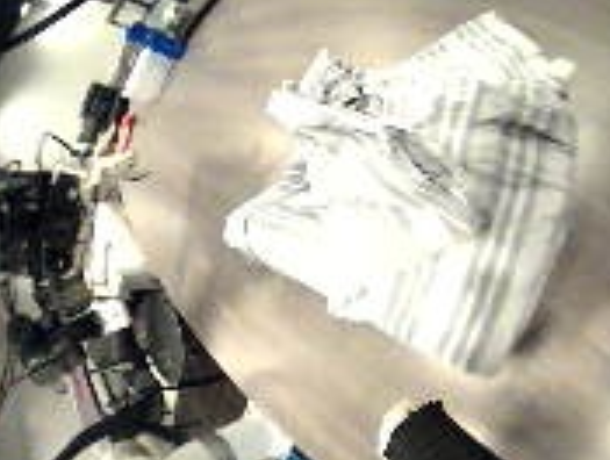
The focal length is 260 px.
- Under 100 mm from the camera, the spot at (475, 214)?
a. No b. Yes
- a
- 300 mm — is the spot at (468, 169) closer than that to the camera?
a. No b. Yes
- b
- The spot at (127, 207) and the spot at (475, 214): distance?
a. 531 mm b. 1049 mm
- b
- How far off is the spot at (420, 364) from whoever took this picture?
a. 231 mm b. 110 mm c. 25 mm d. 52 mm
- a
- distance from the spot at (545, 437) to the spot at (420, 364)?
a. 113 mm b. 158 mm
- b
